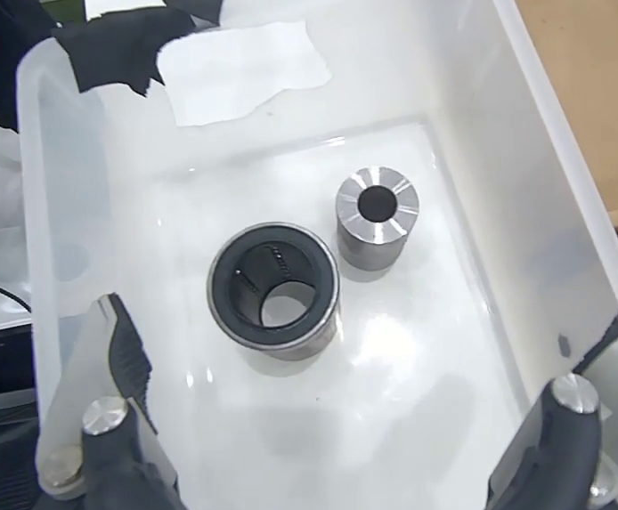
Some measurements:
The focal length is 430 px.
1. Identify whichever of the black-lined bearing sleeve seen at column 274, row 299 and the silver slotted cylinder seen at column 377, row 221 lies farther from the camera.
Of the black-lined bearing sleeve seen at column 274, row 299 and the silver slotted cylinder seen at column 377, row 221, the one sitting further away is the black-lined bearing sleeve.
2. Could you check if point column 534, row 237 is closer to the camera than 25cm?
yes
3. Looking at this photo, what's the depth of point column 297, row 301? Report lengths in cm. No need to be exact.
Point column 297, row 301 lies at roughly 23cm from the camera.
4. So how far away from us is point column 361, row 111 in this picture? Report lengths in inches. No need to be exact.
Along the camera's viewing axis, point column 361, row 111 is 10in out.
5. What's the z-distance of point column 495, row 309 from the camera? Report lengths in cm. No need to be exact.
Measured from the camera, point column 495, row 309 is 22cm away.
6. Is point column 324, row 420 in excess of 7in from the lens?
yes
